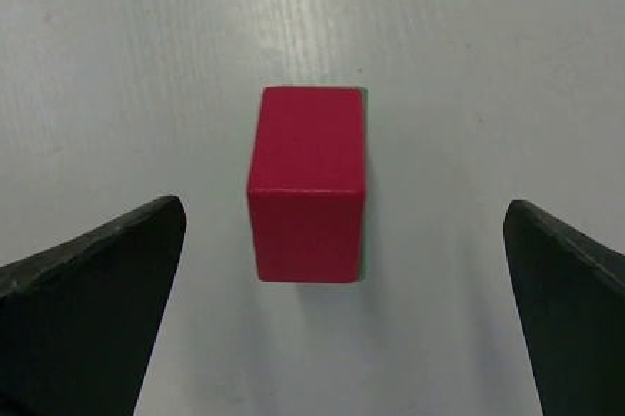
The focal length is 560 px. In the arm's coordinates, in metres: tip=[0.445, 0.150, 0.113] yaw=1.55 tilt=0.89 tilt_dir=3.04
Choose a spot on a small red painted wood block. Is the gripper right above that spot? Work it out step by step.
Small red painted wood block: pixel (308, 176)
Going straight down, the gripper lands at: (341, 212)
Offset right in the picture ~ -0.008 m
Offset up in the picture ~ 0.010 m
Picture right, in the arm's axes = (cos(yaw), sin(yaw)) = (cos(1.55), sin(1.55)) = (0.021, 1.000)
Picture up, in the arm's axes = (-sin(yaw), cos(yaw)) = (-1.000, 0.021)
Move = offset right * picture right + offset up * picture up = -0.008 * (0.021, 1.000) + 0.010 * (-1.000, 0.021) = (-0.010, -0.008) m
New position = tip + move = (0.445, 0.150) + (-0.010, -0.008) = (0.435, 0.142) m
Length of the move = sqrt((-0.010)**2 + (-0.008)**2) = 0.013 m
Lined up (within 0.02 m)? 0.013 < 0.02, so yes
